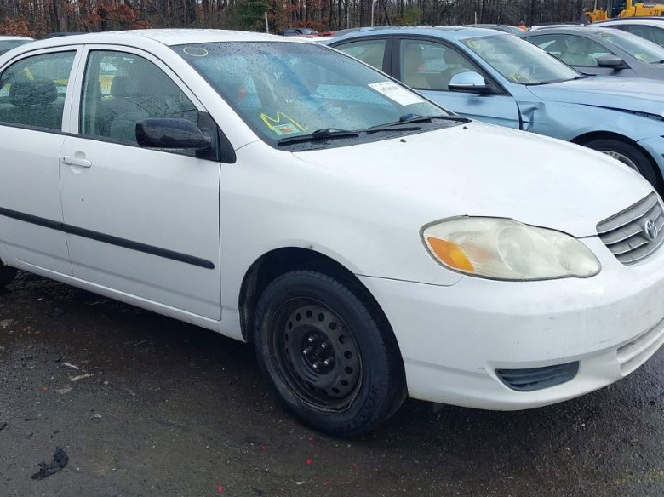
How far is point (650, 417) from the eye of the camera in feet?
10.8

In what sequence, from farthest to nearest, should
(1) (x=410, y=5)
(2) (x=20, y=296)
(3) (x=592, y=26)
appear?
(1) (x=410, y=5) > (3) (x=592, y=26) > (2) (x=20, y=296)

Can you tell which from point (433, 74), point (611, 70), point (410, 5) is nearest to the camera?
point (433, 74)

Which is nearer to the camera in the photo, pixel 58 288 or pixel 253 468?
pixel 253 468

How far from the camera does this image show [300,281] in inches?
117

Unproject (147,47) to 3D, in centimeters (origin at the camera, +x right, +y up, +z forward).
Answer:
(-95, 104, 366)

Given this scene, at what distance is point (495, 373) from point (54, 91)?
2.91 meters

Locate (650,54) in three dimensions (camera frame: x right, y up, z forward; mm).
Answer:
(4107, 2517, 9529)

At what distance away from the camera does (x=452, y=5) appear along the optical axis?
169ft

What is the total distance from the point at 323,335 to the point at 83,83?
79.7 inches

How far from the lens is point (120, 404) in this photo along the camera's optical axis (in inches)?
134

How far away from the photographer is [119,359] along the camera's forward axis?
387 cm

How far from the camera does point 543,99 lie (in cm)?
615

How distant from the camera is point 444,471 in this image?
9.57ft

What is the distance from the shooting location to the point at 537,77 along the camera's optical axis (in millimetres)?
6517

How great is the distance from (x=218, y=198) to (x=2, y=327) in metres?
2.01

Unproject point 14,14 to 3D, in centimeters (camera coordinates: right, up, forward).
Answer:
(-1655, 1219, 3662)

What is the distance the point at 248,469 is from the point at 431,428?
83cm

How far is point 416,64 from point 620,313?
172 inches

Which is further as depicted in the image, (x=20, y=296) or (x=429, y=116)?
(x=20, y=296)

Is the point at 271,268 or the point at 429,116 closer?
the point at 271,268

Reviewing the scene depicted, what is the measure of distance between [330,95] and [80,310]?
7.11ft

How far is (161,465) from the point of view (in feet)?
9.62
